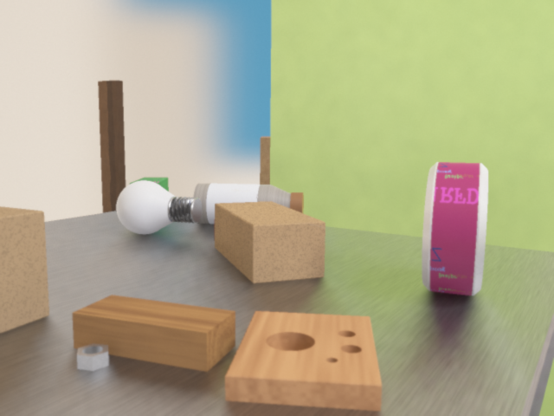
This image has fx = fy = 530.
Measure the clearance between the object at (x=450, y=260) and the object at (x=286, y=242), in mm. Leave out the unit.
70

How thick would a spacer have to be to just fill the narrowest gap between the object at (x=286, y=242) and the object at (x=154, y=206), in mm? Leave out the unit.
46

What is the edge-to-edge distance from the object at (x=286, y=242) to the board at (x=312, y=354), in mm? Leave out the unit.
85

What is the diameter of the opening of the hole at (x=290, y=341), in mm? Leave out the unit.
22

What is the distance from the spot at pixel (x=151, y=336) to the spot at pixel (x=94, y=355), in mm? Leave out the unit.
25

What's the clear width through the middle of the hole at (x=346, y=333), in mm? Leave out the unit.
8

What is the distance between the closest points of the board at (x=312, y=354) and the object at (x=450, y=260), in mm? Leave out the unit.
66

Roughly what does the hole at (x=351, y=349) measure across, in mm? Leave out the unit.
9

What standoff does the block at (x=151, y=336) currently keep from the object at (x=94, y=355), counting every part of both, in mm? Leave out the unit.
5

